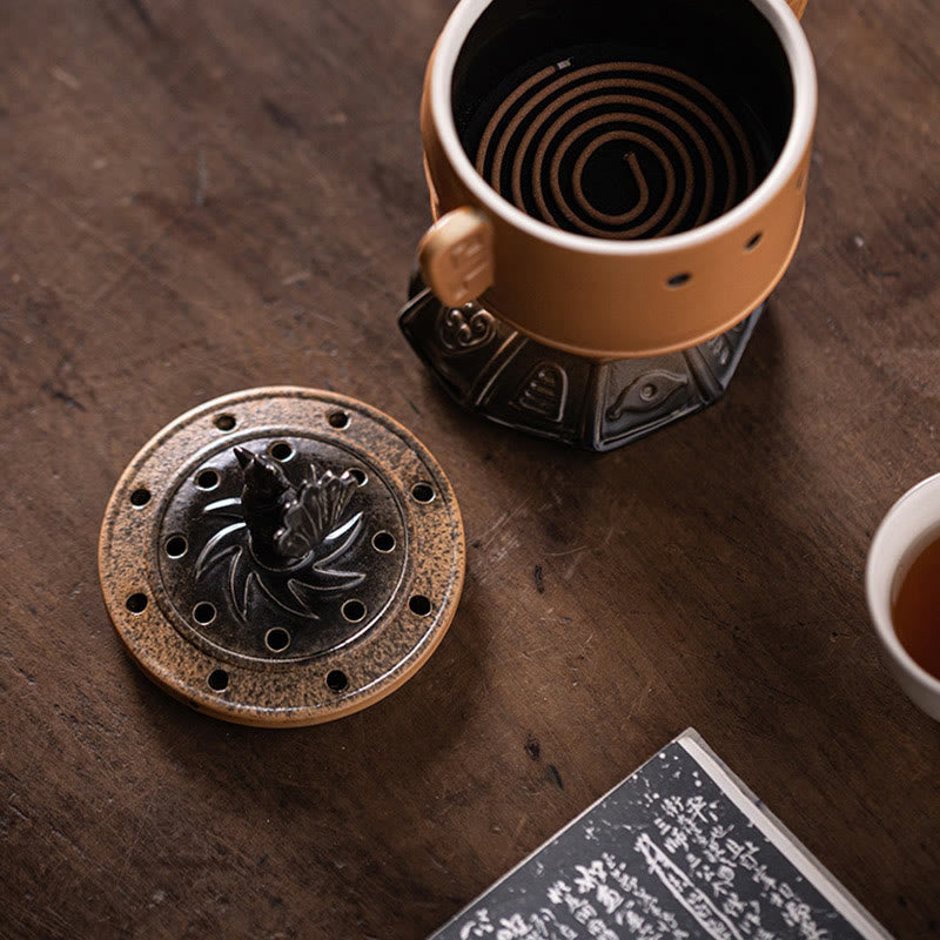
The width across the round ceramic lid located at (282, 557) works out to 0.097 m.
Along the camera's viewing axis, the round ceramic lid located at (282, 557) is 0.476 m out.
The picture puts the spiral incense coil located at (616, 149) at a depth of 0.472 m.
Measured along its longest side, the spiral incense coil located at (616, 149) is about 0.072 m.
